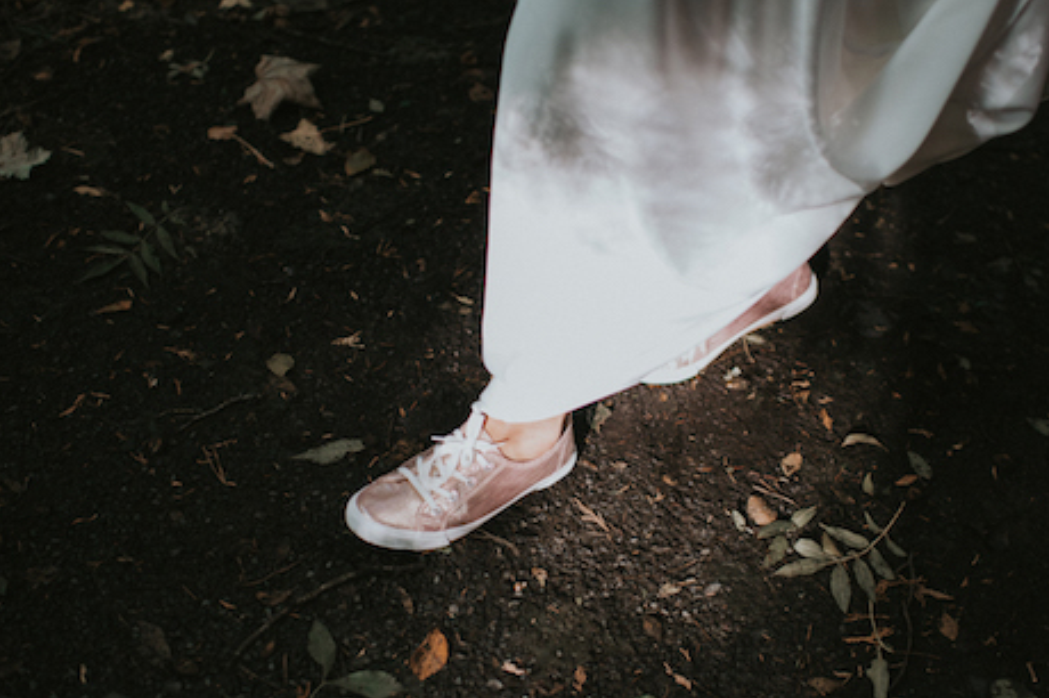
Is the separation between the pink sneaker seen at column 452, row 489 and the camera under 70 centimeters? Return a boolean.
False
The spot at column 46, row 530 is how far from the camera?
It's 101.5 centimeters away.
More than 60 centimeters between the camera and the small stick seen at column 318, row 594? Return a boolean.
True
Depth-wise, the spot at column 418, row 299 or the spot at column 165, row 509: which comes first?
The spot at column 165, row 509 is closest.
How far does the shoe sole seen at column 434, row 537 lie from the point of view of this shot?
Somewhere near 104.6 centimeters.
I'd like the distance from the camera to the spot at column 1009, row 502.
117.1 centimeters.
